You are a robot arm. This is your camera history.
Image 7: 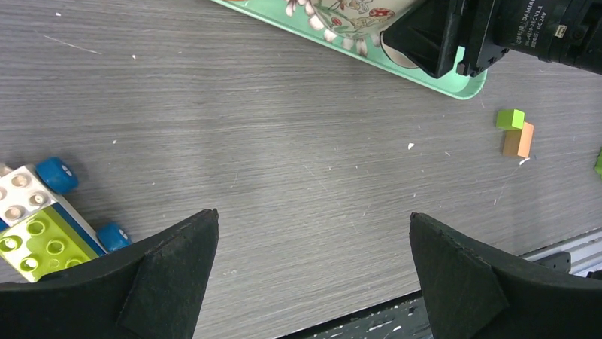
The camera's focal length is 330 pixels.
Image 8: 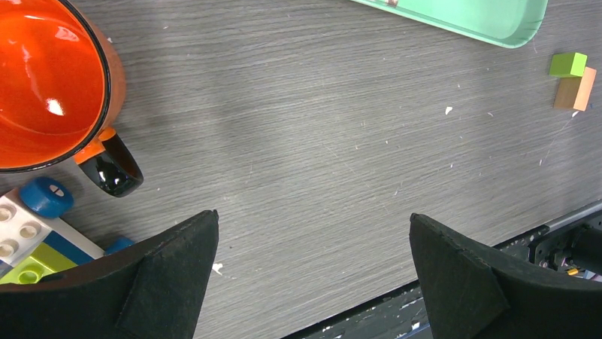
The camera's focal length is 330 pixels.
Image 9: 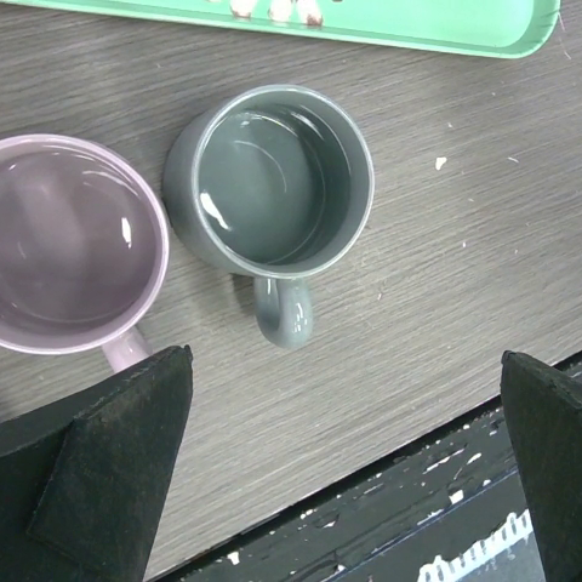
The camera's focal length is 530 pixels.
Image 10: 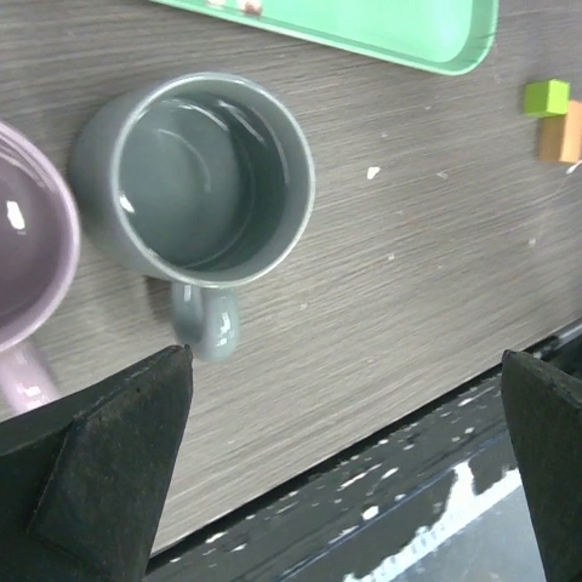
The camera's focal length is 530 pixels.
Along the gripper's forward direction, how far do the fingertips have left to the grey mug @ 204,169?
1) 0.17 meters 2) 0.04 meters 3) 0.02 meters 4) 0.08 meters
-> 1
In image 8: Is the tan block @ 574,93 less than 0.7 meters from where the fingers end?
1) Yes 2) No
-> 1
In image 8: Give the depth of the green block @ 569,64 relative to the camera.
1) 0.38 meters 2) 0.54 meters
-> 1
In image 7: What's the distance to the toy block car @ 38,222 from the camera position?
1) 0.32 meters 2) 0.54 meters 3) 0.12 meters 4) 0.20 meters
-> 4
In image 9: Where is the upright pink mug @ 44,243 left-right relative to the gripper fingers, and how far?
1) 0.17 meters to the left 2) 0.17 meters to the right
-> 1
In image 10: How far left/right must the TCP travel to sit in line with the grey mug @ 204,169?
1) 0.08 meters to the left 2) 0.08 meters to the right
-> 1
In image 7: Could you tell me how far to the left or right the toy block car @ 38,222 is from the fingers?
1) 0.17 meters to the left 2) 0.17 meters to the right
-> 1
